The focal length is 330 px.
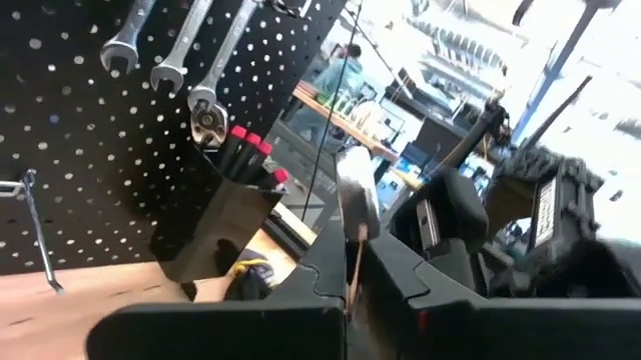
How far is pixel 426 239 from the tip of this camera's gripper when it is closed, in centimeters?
8.9

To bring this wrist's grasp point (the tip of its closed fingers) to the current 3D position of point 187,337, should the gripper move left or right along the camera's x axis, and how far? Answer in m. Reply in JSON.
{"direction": "left", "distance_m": 0.025}

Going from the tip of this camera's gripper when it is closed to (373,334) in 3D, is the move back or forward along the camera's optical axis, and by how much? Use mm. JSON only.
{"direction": "back", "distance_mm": 30}

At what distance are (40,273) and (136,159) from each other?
0.164m

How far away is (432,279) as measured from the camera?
0.220 feet

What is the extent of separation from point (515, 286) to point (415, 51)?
5140 millimetres

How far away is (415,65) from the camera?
476.0 centimetres

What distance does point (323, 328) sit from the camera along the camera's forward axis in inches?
1.39

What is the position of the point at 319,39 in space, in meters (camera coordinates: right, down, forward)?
(-0.004, -0.171, 0.385)

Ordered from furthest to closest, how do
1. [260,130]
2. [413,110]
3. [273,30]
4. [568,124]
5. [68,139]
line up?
[413,110] > [568,124] > [260,130] > [273,30] > [68,139]

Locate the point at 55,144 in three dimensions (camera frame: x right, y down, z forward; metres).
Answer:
(-0.217, -0.031, 0.260)

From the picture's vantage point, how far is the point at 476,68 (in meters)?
4.208

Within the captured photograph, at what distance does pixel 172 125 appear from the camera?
32.3 cm

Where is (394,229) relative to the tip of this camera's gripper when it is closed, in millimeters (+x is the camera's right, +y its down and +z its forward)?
(36, 11, 100)

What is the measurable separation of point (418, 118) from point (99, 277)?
15.754 feet

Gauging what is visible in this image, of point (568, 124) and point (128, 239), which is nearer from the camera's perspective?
point (128, 239)

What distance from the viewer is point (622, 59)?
2836 millimetres

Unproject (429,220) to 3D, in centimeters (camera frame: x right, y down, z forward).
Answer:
(6.1, 2.2, 18.7)

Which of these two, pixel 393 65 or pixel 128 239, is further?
pixel 393 65

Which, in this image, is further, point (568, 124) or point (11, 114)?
point (568, 124)

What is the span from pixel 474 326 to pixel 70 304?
1.358 feet

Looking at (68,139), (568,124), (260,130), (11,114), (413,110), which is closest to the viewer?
(11,114)

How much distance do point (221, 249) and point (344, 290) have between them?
0.310 m

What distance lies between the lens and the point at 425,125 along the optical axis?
4.707 meters

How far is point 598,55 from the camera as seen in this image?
289.2 cm

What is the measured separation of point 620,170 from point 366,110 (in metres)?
3.310

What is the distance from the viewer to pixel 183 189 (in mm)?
330
